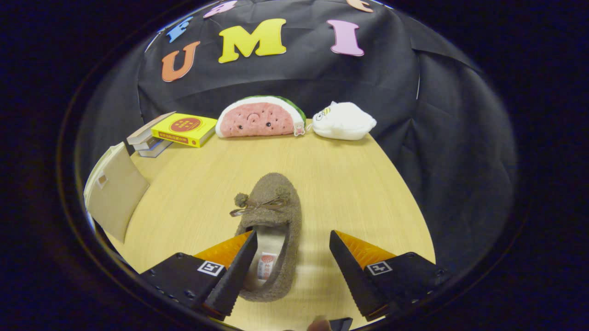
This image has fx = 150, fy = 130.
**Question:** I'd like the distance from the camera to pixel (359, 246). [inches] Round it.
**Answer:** 4 inches.

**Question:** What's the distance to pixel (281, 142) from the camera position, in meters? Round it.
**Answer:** 0.47 meters.

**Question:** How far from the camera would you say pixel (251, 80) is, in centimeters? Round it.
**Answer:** 58 centimeters.

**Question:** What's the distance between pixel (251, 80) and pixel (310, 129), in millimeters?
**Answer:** 431 millimeters.

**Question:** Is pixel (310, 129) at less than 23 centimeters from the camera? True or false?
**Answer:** False.

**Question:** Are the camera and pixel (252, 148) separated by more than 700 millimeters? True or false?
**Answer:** False.

